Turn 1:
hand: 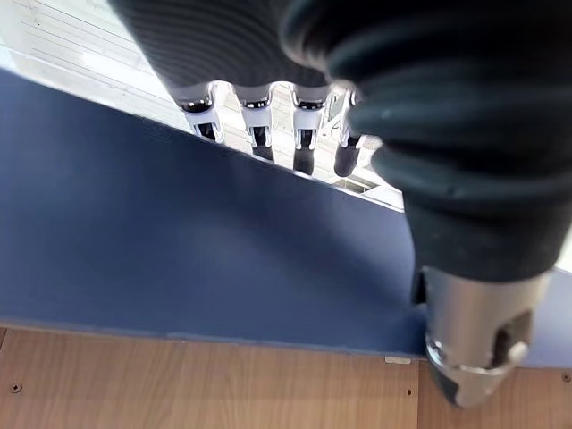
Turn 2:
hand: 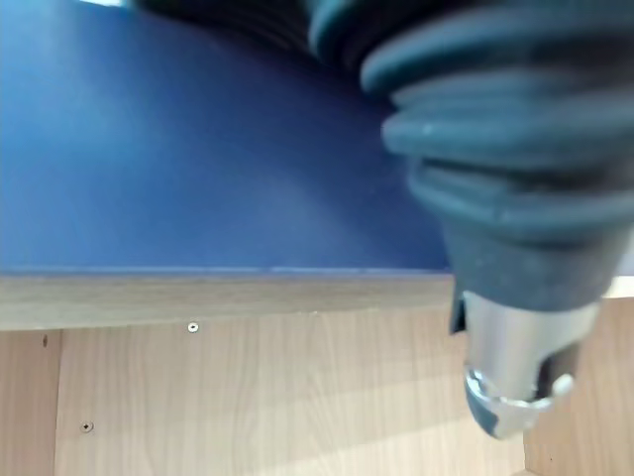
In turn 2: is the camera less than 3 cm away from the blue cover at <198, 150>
No.
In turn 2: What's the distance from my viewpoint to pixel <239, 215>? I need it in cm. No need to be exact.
7
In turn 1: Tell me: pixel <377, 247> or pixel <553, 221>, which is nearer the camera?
pixel <553, 221>
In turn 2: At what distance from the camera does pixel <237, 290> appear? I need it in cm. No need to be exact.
8
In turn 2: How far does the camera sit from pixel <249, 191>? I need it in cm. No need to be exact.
7
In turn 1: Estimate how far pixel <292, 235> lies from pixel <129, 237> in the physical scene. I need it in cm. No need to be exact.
6
